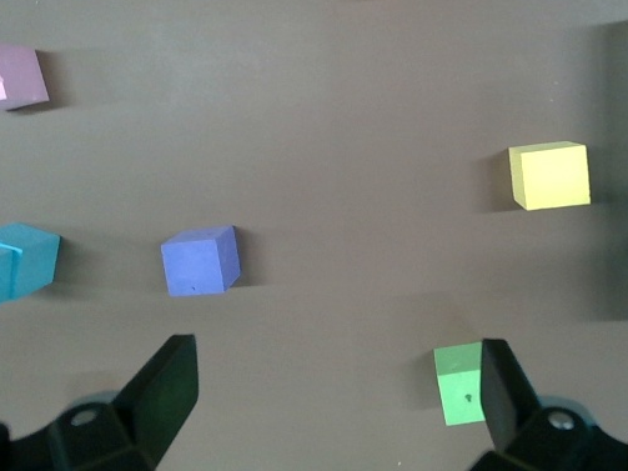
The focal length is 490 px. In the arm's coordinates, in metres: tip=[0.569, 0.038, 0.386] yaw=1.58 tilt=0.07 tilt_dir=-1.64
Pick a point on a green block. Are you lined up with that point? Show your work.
Green block: at (460, 381)
Spot straight below the gripper: (386, 187)
Error right in the image ≈ 0.079 m
Error up in the image ≈ -0.204 m
Image right, in the arm's axes = (cos(yaw), sin(yaw)) = (cos(1.58), sin(1.58)) = (-0.009, 1.000)
Image up, in the arm's axes = (-sin(yaw), cos(yaw)) = (-1.000, -0.009)
Move = error right × image right + error up × image up = 0.079 × (-0.009, 1.000) + (-0.204) × (-1.000, -0.009) = (0.203, 0.081) m
New position = tip + move = (0.569, 0.038) + (0.203, 0.081) = (0.772, 0.119) m
Distance to move = √(0.203² + 0.081²) = 0.219 m
Lined up (within 0.02 m)? 0.219 ≥ 0.02, so no
